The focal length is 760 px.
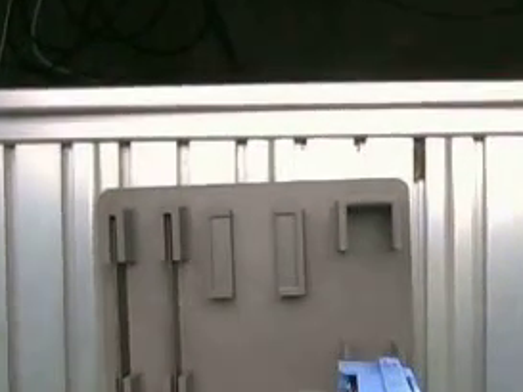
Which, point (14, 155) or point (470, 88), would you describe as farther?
point (14, 155)

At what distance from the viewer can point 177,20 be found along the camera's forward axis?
1.382 m

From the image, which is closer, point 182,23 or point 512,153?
point 512,153

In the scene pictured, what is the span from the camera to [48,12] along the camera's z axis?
1.420m

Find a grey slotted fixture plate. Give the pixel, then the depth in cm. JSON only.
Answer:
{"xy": [236, 356], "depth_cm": 50.1}

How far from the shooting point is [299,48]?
4.431 ft

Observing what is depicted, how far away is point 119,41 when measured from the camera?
4.582ft

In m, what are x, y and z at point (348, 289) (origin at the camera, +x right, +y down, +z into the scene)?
(0.057, 0.062, 0.493)

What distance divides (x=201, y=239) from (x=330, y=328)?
4.03 inches

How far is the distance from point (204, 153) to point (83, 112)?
87 millimetres

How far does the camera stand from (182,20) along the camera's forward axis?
138.1 centimetres

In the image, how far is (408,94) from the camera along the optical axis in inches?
19.93

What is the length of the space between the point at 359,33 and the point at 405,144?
87.2cm

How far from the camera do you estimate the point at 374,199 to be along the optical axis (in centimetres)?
46.3

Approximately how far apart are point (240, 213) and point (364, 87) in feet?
0.387

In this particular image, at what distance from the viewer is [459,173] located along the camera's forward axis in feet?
1.640

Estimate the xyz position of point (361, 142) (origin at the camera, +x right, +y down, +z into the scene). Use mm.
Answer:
(68, -36, 515)

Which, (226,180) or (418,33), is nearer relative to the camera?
(226,180)
